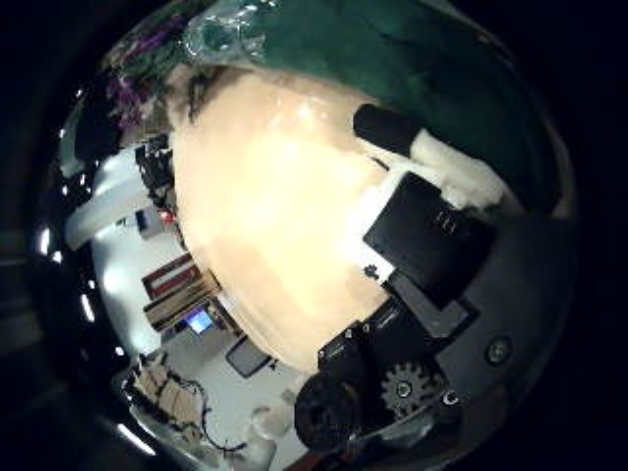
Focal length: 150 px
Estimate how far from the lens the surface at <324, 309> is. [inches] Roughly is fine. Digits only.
6
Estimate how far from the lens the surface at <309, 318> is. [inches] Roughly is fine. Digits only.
7
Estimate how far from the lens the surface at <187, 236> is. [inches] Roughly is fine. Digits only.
21
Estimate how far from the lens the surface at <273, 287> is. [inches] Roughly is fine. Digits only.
8
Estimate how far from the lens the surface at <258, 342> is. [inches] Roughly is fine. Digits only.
22
